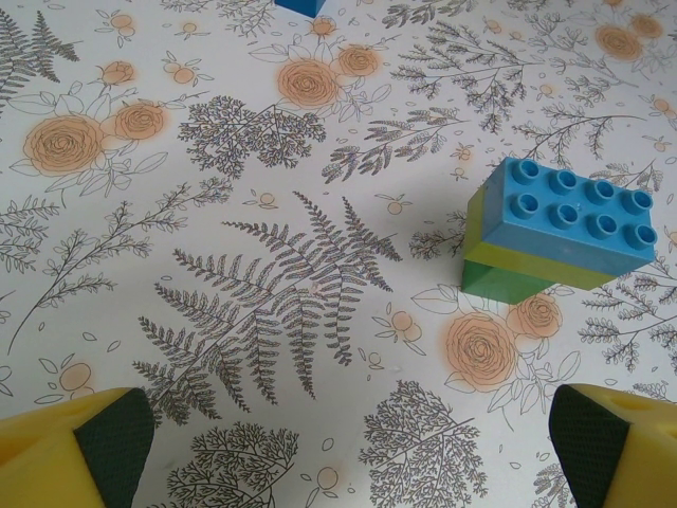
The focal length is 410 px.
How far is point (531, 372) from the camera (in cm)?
21.4
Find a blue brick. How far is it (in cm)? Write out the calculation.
Position in the image: (584, 222)
Endpoints: (485, 195), (655, 240)
Apparent size = √((655 - 485)² + (240 - 195)²) = 176 px
Real size ≈ 6.7 cm
Depth = focal length × real size / apparent size = 410 × 6.7 / 176 = 15.6 cm
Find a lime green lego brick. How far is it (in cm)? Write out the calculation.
Position in the image: (485, 280)
Endpoints: (463, 276), (535, 293)
Apparent size = √((535 - 463)² + (293 - 276)²) = 74 px
Real size ≈ 3.7 cm
Depth = focal length × real size / apparent size = 410 × 3.7 / 74 = 20.5 cm
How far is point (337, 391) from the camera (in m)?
0.197
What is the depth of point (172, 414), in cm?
18.3
